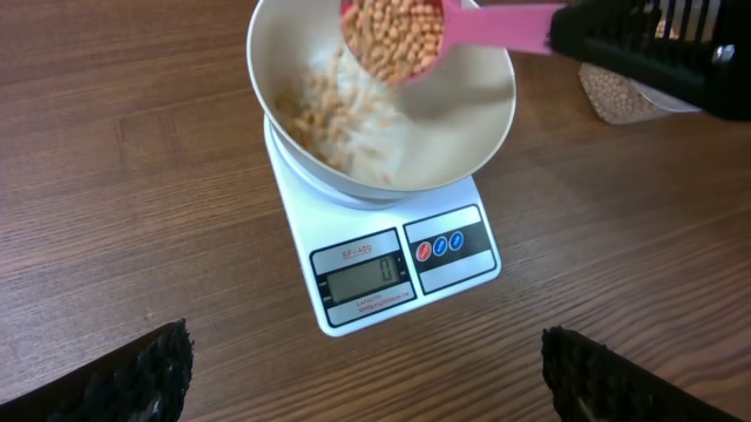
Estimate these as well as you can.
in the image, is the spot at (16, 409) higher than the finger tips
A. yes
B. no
B
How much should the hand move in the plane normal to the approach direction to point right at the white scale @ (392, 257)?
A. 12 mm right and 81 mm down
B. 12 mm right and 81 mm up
A
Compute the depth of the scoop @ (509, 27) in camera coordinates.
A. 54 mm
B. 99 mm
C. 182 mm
C
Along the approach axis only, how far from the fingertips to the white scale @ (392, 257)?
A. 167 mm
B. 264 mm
A
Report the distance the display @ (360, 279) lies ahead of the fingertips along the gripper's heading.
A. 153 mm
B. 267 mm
A
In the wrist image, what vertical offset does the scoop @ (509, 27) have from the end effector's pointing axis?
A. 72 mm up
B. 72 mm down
A
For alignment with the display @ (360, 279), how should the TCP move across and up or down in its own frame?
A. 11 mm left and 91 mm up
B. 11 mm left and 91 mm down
B
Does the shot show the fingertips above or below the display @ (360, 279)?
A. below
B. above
A
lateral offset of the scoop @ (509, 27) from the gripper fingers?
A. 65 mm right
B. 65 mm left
A
